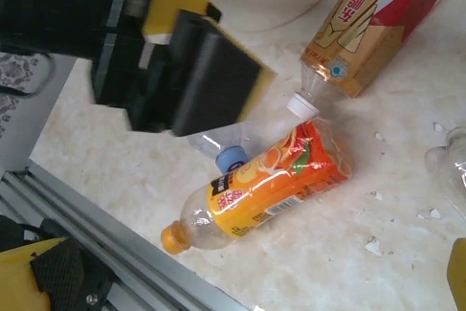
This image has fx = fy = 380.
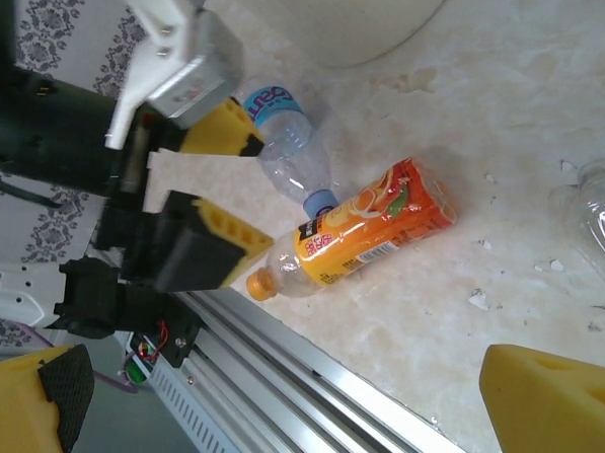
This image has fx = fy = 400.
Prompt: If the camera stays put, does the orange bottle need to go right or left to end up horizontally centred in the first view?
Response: left

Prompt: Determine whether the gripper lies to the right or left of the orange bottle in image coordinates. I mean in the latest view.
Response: left

